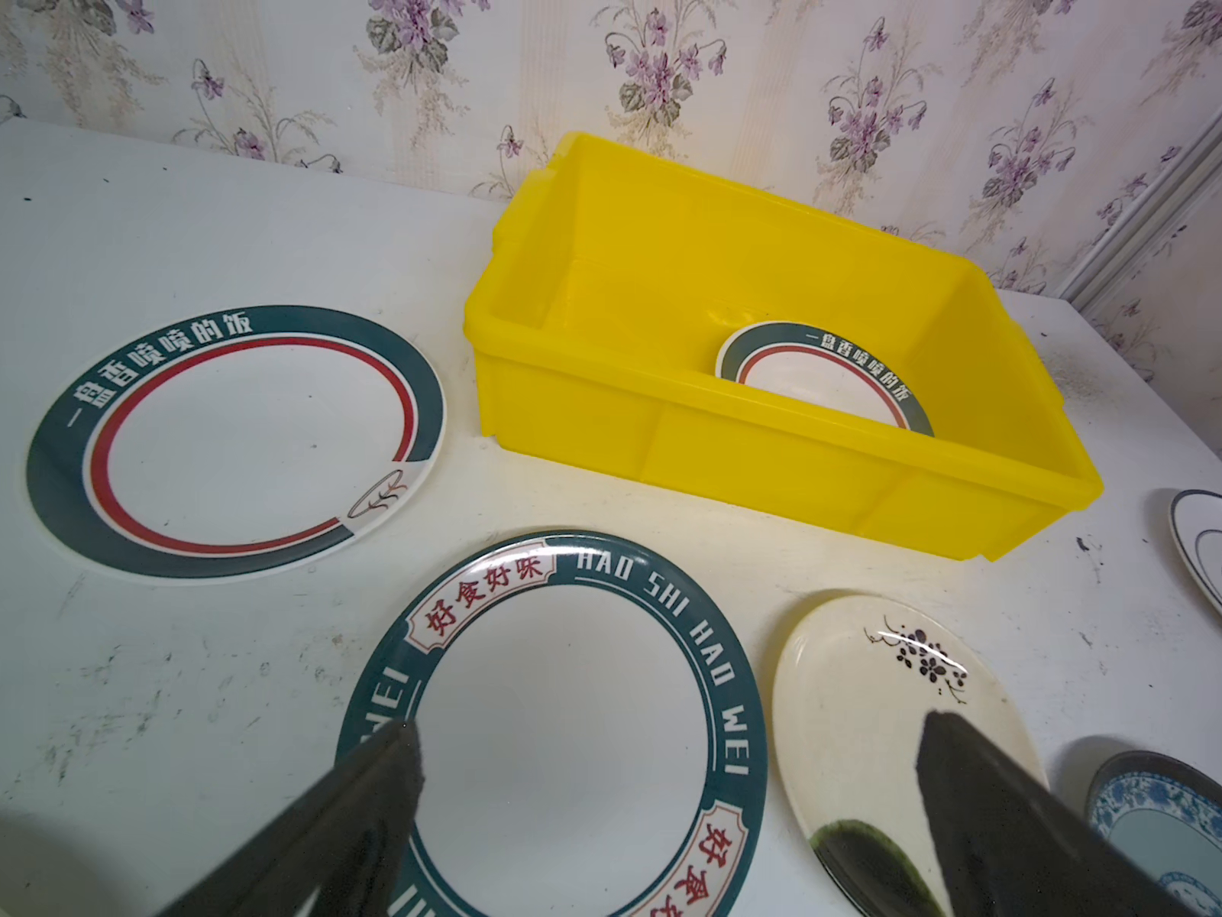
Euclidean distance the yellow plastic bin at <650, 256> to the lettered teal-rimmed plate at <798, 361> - 15.6 cm.
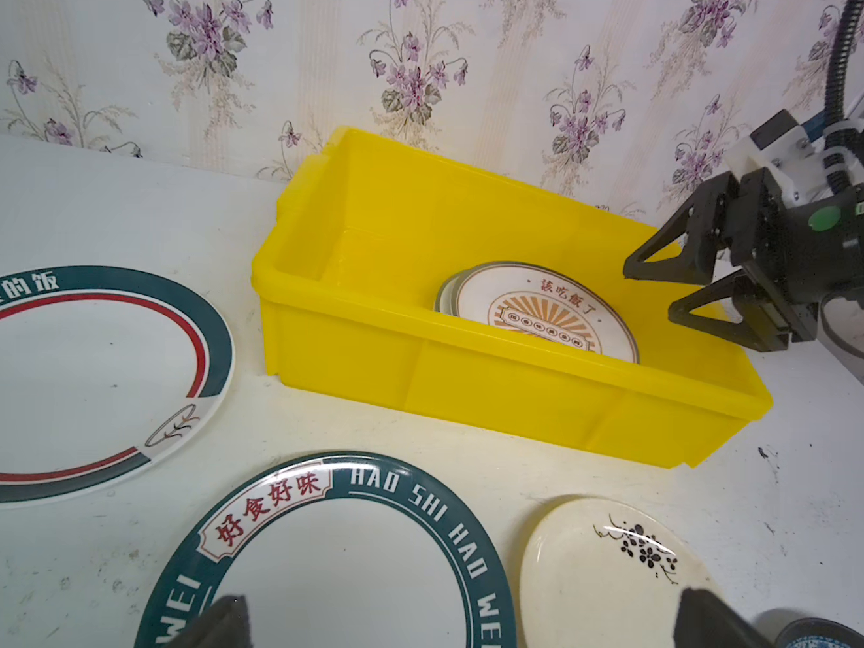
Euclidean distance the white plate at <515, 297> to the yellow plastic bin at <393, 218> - 15.2 cm.
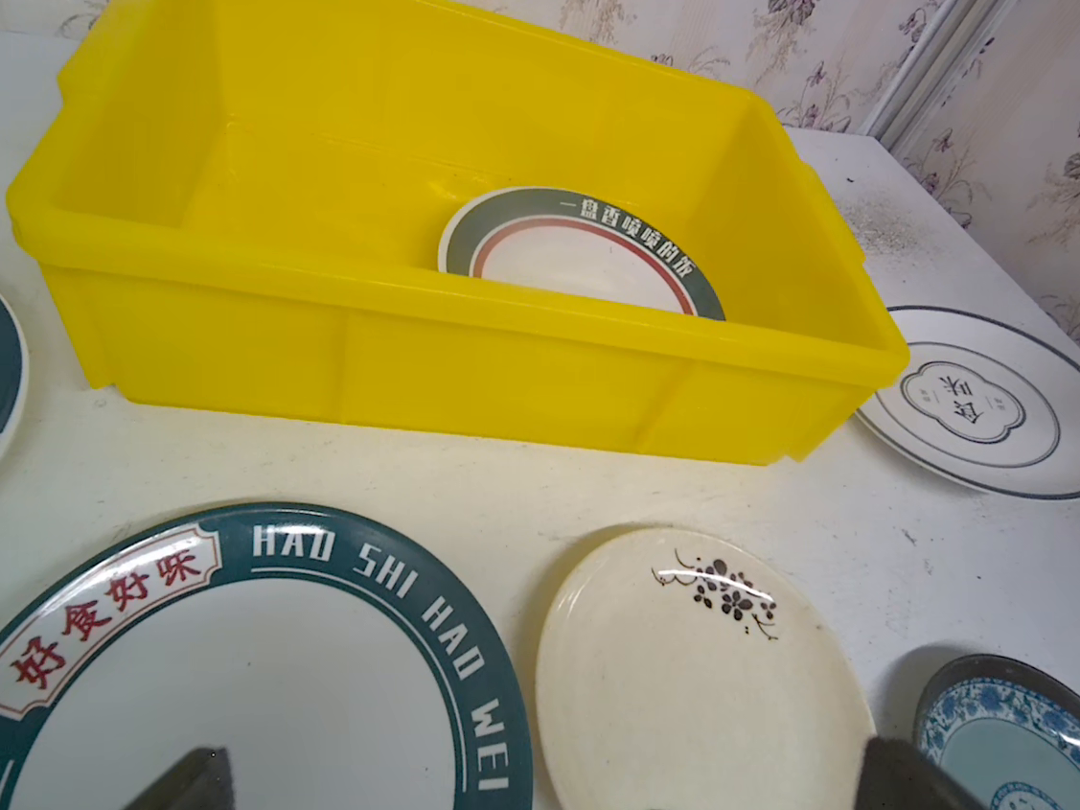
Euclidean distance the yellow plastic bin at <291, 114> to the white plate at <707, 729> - 40.4 cm.
